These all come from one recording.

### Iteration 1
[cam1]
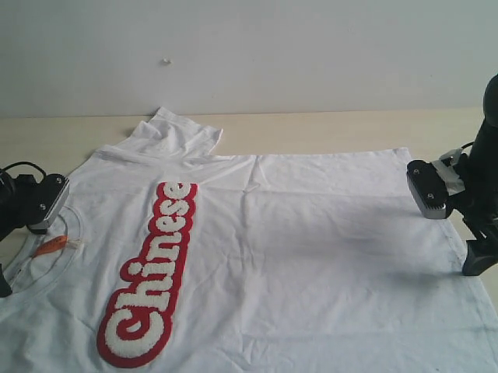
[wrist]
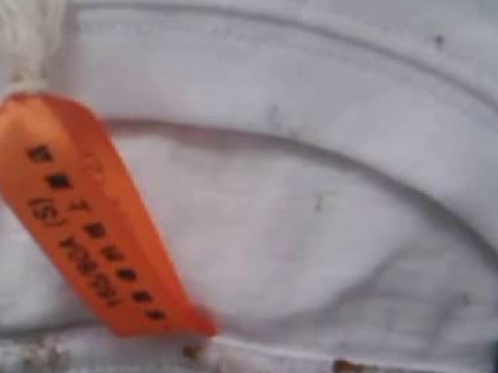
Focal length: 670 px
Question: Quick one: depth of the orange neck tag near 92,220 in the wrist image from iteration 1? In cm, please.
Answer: 9.9 cm.


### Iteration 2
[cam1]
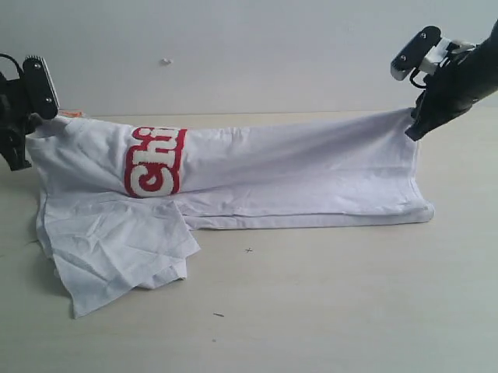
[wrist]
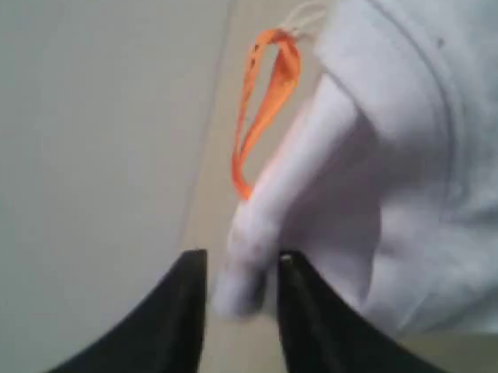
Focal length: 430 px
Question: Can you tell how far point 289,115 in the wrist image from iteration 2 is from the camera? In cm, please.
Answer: 29.7 cm.


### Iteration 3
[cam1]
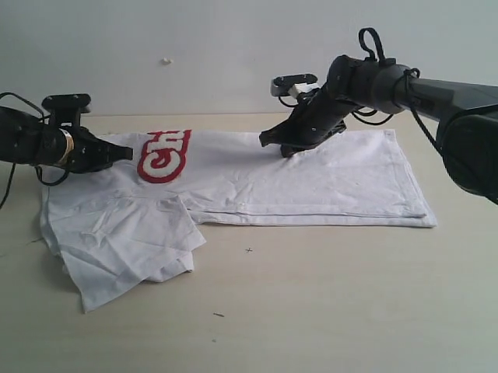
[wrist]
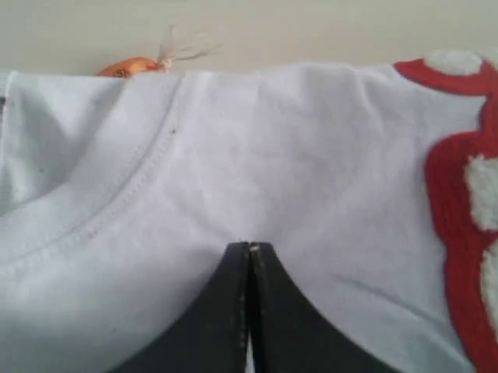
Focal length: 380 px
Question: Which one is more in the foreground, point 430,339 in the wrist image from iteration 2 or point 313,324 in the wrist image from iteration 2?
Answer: Point 313,324 in the wrist image from iteration 2.

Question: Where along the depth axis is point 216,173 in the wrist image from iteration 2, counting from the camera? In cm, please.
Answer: 37.2 cm.

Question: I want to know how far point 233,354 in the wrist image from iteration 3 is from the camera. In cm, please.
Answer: 6.3 cm.

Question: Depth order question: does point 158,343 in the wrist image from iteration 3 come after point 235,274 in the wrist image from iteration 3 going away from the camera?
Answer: Nope.

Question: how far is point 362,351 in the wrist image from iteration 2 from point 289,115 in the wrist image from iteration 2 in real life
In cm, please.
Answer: 23.7 cm.

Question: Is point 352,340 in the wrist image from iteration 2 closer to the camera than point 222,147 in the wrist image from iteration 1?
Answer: Yep.

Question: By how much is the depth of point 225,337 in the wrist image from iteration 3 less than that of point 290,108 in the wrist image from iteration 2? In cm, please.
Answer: 22.6 cm.

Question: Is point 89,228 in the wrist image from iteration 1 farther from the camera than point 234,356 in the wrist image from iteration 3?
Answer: Yep.

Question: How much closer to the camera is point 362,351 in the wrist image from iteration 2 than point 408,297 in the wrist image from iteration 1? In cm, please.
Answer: 4.2 cm.

